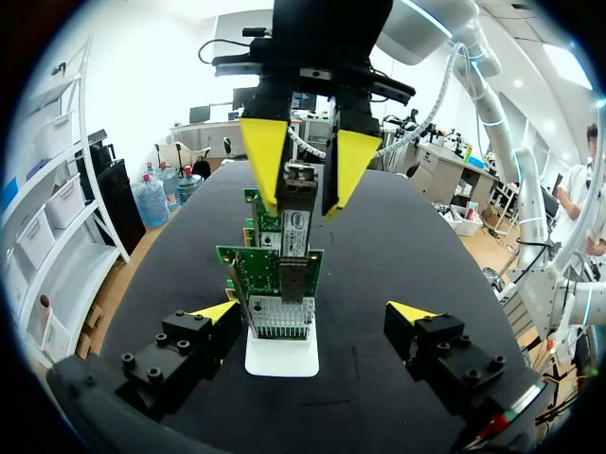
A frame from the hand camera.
[INFO] camera-to-module located at (300, 185) distance: 88 millimeters
[INFO] the surface at (213, 196) camera distance: 452 millimeters
[INFO] estimated 3D distance, the surface at (382, 276) to the module located at (300, 185): 261 millimeters
